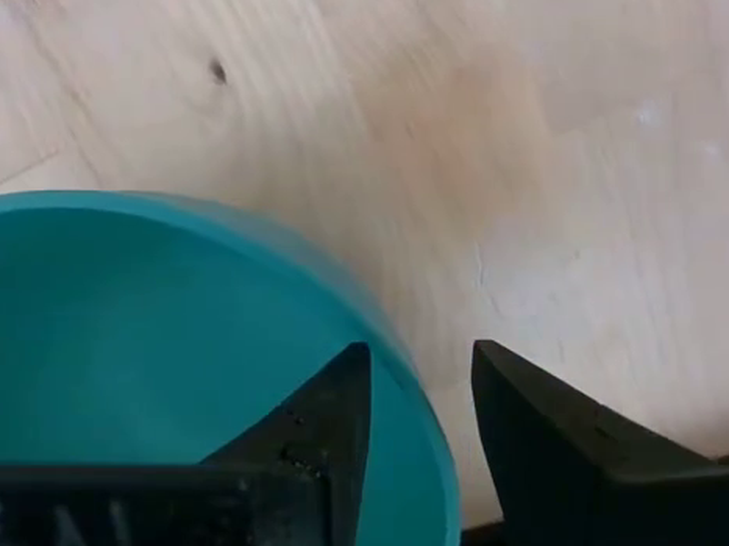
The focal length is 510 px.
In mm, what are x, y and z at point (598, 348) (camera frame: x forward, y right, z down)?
(169, 79, 26)

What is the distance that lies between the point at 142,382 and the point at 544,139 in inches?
6.14

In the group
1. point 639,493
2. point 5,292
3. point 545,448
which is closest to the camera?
point 639,493

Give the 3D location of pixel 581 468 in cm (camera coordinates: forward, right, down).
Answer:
(6.1, 2.7, 2.4)

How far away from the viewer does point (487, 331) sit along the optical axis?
170 millimetres

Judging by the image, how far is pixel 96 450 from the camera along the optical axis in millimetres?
172

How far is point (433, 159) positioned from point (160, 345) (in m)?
0.112

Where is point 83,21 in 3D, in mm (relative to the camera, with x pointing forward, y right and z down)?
(148, -83, -74)

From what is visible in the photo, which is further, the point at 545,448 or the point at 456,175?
the point at 456,175

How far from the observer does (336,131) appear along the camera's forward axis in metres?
0.152

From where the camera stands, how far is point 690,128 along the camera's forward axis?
144mm

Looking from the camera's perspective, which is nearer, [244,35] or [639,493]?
[639,493]

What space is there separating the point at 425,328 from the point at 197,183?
8.9 centimetres

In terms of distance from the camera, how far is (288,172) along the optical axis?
0.158 metres

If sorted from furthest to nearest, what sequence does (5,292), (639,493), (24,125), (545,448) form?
(24,125), (5,292), (545,448), (639,493)

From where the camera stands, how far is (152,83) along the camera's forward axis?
152mm

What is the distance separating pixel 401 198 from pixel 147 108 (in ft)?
0.274

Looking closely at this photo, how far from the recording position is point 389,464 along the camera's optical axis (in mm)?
151

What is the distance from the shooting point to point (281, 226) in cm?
15.8

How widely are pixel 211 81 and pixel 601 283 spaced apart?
13.7cm

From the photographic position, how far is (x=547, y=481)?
7.0 centimetres

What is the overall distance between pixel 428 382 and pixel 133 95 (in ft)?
0.442
